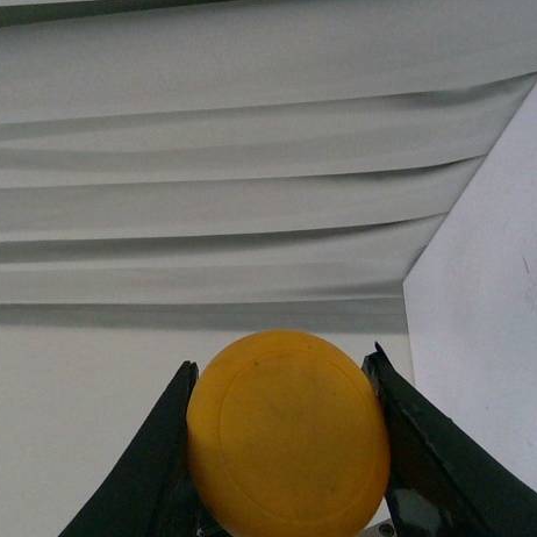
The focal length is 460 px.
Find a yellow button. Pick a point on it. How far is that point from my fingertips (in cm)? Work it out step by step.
Where the fingertips would meet: at (261, 367), depth ≈ 10.0 cm
Yellow button: at (290, 446), depth ≈ 7.7 cm
Ahead = object depth - fingertip depth = 7.7 - 10.0 = -2.3 cm
Right of the fingertips ≈ 0.3 cm
Down from the fingertips ≈ 0.8 cm
Straight-line distance = √(ahead² + right² + down²) = √((-2.3)² + 0.3² + 0.8²) = 2.5 cm
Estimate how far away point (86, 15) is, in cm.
30.9
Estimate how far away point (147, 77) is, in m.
0.345
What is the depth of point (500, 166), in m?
0.469
